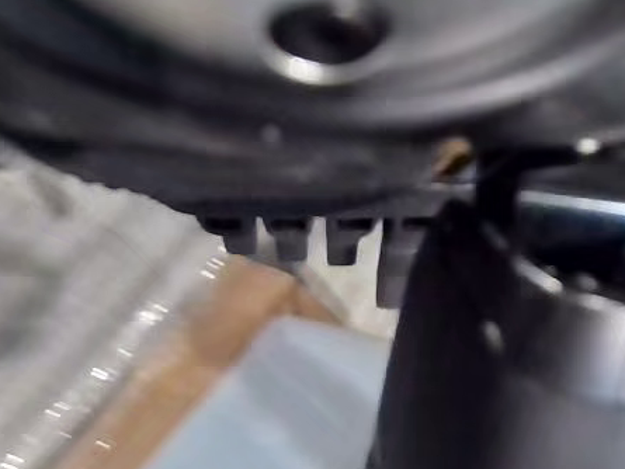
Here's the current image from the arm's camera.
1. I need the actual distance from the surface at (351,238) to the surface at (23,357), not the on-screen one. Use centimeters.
Approx. 66.8 centimeters.
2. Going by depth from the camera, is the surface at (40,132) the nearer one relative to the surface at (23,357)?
Yes.
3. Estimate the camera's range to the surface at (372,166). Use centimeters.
Approx. 6.2 centimeters.
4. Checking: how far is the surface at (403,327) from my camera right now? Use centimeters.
Approx. 6.9 centimeters.
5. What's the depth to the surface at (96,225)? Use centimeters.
Approx. 64.3 centimeters.
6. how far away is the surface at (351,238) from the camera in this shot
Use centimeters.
Approx. 12.1 centimeters.
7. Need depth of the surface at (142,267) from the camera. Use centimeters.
Approx. 70.0 centimeters.
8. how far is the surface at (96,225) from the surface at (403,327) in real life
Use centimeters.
Approx. 66.8 centimeters.
